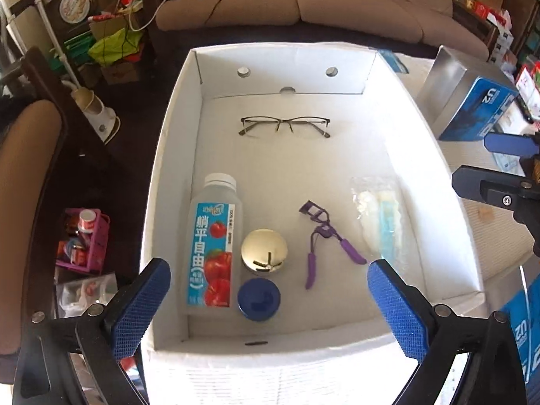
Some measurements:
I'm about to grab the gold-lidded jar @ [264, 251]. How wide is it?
It's about 4.8 centimetres across.
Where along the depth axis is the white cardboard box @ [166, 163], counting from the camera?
21.5 centimetres, roughly.
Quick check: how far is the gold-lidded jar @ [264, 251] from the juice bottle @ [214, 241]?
Looks like 5.2 centimetres.
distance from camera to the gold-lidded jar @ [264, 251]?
The gold-lidded jar @ [264, 251] sits about 23.5 centimetres away.
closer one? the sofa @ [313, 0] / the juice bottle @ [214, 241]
It's the juice bottle.
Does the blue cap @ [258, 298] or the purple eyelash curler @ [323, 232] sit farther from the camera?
The farther one is the purple eyelash curler.
